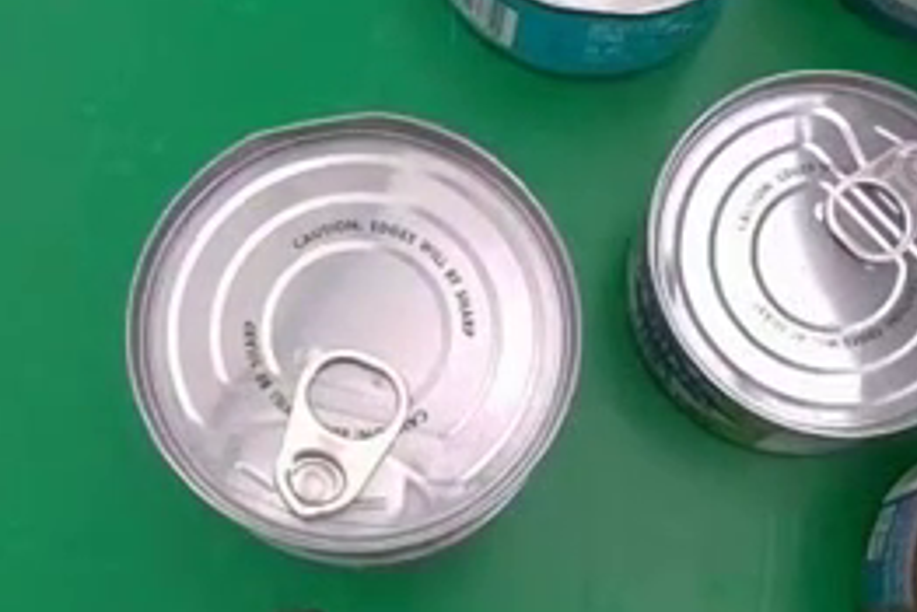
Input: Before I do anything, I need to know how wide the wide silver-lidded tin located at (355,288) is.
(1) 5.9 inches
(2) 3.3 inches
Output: 2
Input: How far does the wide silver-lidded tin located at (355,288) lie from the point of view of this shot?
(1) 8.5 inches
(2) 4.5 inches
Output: 1
